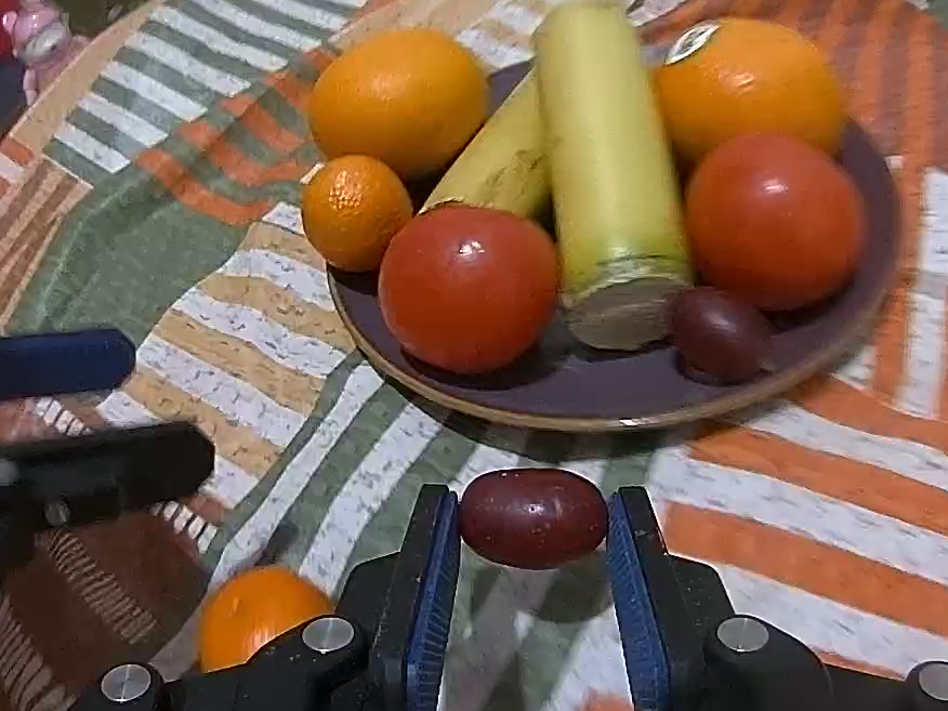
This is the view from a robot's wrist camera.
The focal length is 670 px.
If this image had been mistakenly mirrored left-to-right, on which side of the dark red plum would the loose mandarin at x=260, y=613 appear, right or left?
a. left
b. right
b
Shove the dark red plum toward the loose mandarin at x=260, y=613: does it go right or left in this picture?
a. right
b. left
b
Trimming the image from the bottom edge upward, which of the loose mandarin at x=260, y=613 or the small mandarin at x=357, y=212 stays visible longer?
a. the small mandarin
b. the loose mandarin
a
